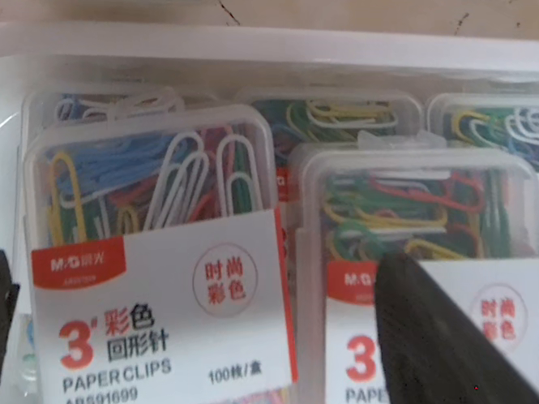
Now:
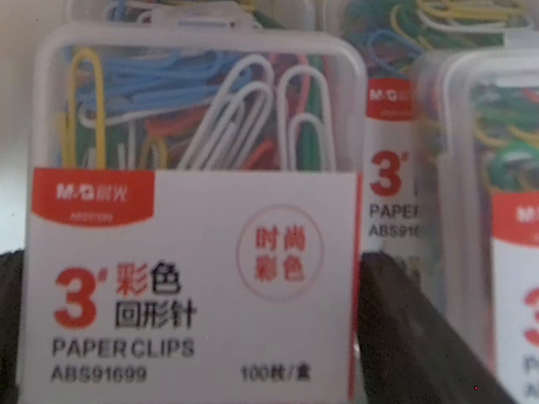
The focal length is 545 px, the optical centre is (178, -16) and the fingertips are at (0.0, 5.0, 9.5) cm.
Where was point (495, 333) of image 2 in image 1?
[326, 370]
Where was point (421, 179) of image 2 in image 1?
[290, 246]
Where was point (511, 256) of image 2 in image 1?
[340, 311]
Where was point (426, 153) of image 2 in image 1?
[293, 227]
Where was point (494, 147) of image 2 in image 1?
[339, 225]
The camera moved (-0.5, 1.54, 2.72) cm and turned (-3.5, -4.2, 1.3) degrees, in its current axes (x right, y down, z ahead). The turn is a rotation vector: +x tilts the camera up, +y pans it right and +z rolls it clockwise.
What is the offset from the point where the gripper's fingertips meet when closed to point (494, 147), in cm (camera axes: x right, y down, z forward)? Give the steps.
Match in image 1: (339, 225)
Lens distortion: small
With the camera's turn undone = (339, 225) rotated by (3.5, 4.2, -1.3) degrees = (384, 187)
Shift in x = 384 - 494 = -110 px
Pixels from centre = 384 - 178 = 206 px
Depth = (focal length * move right - pixels from centre * move ahead) / shift = (545 * (-0.5) - 206 * 2.72) / (-110) = (-272.5 - 560.32) / (-110) = -832.82 / (-110) = 7.6 cm
Right of the camera ~ 4.4 cm
Down from the camera ~ 2.1 cm
Offset = (right, down, depth) - fingertips = (4.4, 2.1, 7.6) - (0.0, 5.0, 9.5) = (4.4, -2.9, -1.9) cm
Is that point where the fingertips would close? no
